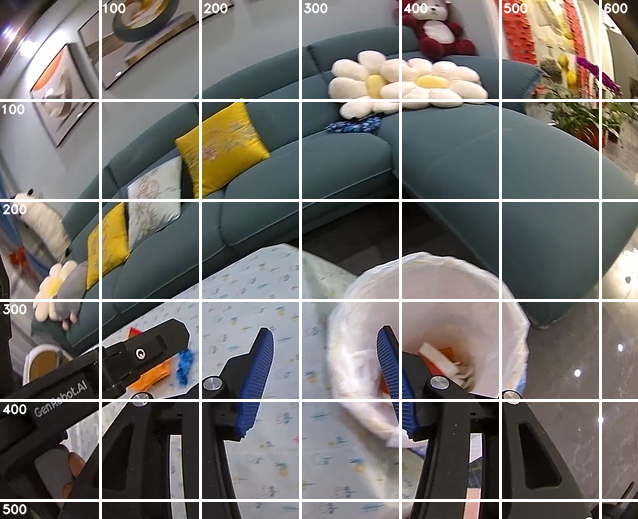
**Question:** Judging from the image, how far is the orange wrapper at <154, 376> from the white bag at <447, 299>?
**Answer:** Close to 55.4 cm.

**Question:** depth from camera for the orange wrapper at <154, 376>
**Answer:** 38.2 cm, roughly.

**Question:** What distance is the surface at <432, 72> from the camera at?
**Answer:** It's roughly 97.8 cm from the lens.

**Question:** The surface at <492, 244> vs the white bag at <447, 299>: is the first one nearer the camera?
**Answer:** no

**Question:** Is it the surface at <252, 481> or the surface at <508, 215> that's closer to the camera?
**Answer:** Should be the surface at <252, 481>.

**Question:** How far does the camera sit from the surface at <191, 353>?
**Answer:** Roughly 41.7 cm from the viewpoint.

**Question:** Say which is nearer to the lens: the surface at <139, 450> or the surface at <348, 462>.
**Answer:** The surface at <139, 450> sits closer.

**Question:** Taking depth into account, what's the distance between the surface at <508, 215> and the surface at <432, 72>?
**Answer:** Estimated: 106.4 cm.

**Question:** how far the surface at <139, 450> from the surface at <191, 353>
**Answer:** Close to 43.6 cm.

